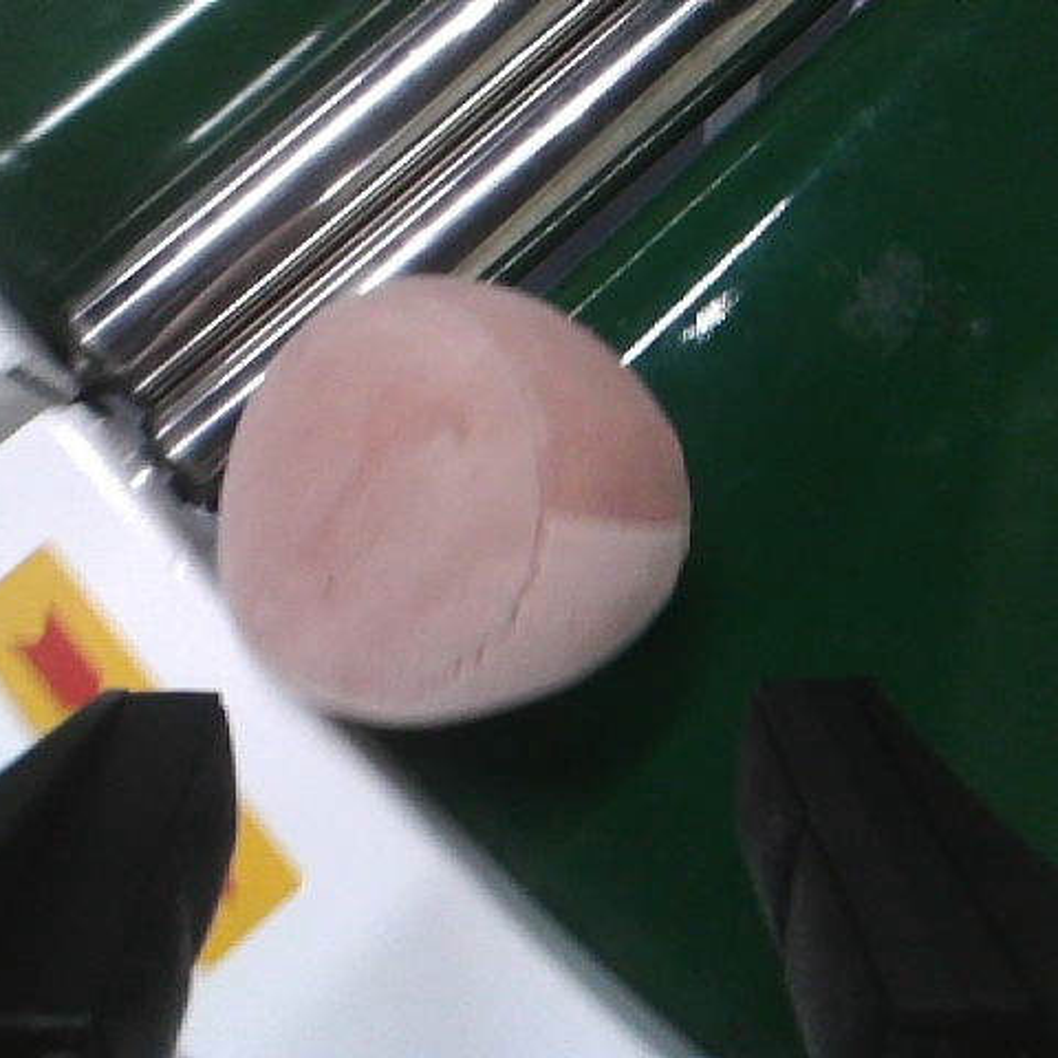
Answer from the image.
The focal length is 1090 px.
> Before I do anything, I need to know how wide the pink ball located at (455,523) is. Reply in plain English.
The real-world width of the pink ball located at (455,523) is close to 9.3 cm.
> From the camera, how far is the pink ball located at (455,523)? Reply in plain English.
The camera is separated from the pink ball located at (455,523) by 18.6 cm.
